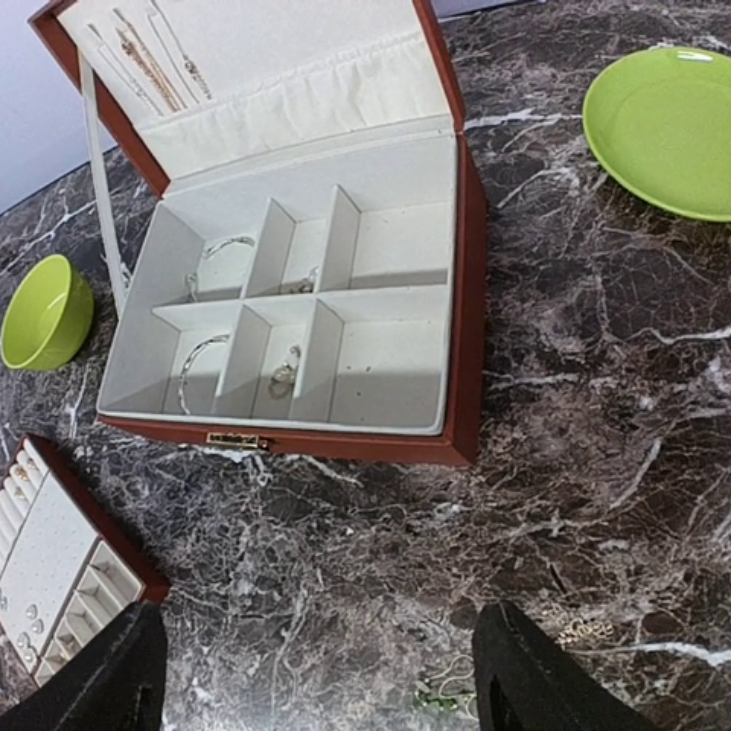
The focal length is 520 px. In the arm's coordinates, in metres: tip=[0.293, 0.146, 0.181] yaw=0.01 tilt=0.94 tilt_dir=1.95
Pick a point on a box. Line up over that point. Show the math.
Box: pixel (303, 312)
Going straight down, the gripper lands at: (475, 592)
Offset right in the picture ≈ -0.085 m
Offset up in the picture ≈ 0.167 m
Picture right, in the arm's axes = (cos(yaw), sin(yaw)) = (cos(0.01), sin(0.01)) = (1.000, 0.010)
Picture up, in the arm's axes = (-sin(yaw), cos(yaw)) = (-0.010, 1.000)
Move = offset right × picture right + offset up × picture up = -0.085 × (1.000, 0.010) + 0.167 × (-0.010, 1.000) = (-0.087, 0.166) m
Target = tip + move = (0.293, 0.146) + (-0.087, 0.166) = (0.206, 0.312) m
Length of the move = √((-0.087)² + 0.166²) = 0.187 m
Lined up before moving (within 0.02 m)? 0.187 ≥ 0.02, so no
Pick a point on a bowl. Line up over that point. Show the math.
Bowl: pixel (63, 320)
Going straight down, the gripper lands at: (475, 592)
Offset right in the picture ≈ -0.304 m
Offset up in the picture ≈ 0.207 m
Picture right, in the arm's axes = (cos(yaw), sin(yaw)) = (cos(0.01), sin(0.01)) = (1.000, 0.010)
Picture up, in the arm's axes = (-sin(yaw), cos(yaw)) = (-0.010, 1.000)
Move = offset right × picture right + offset up × picture up = -0.304 × (1.000, 0.010) + 0.207 × (-0.010, 1.000) = (-0.306, 0.204) m
Target = tip + move = (0.293, 0.146) + (-0.306, 0.204) = (-0.013, 0.350) m
Length of the move = √((-0.306)² + 0.204²) = 0.368 m
Lined up before moving (within 0.02 m)? 0.368 ≥ 0.02, so no
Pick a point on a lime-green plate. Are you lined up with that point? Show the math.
Lime-green plate: pixel (695, 133)
Going straight down, the gripper lands at: (475, 592)
Offset right in the picture ≈ 0.183 m
Offset up in the picture ≈ 0.241 m
Picture right, in the arm's axes = (cos(yaw), sin(yaw)) = (cos(0.01), sin(0.01)) = (1.000, 0.010)
Picture up, in the arm's axes = (-sin(yaw), cos(yaw)) = (-0.010, 1.000)
Move = offset right × picture right + offset up × picture up = 0.183 × (1.000, 0.010) + 0.241 × (-0.010, 1.000) = (0.181, 0.243) m
Target = tip + move = (0.293, 0.146) + (0.181, 0.243) = (0.474, 0.389) m
Length of the move = √(0.181² + 0.243²) = 0.303 m
Lined up (within 0.02 m)? 0.303 ≥ 0.02, so no
